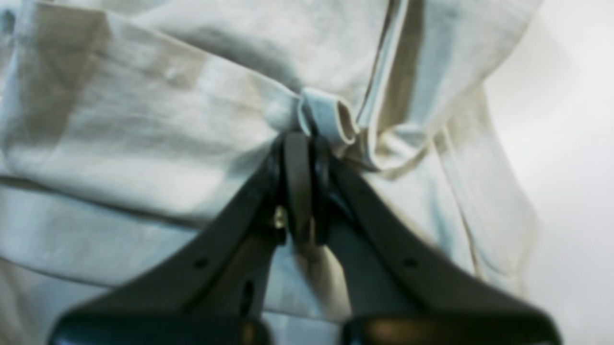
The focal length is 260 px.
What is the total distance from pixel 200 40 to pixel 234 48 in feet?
0.049

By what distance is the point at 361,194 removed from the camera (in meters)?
0.082

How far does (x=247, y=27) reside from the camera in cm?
11.3

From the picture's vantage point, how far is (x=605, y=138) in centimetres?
10.2

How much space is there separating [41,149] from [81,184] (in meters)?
0.024

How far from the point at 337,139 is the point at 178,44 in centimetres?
8.0

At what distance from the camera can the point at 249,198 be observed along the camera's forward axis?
0.082 meters

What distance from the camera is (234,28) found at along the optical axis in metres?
0.113

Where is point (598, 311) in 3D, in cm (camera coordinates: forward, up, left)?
(10.0, -5.4, -11.3)

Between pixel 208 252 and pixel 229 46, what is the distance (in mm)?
91

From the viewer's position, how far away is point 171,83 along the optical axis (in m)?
0.115

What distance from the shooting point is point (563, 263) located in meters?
0.105

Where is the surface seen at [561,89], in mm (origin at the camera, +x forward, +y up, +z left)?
(107, 34, -104)

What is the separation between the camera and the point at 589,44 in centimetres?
10.3

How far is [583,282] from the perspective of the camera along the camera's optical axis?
4.01 inches

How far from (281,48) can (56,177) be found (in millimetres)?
113

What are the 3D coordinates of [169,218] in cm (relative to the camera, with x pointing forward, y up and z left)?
(11.7, -2.0, 6.2)

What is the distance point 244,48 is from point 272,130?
0.037m
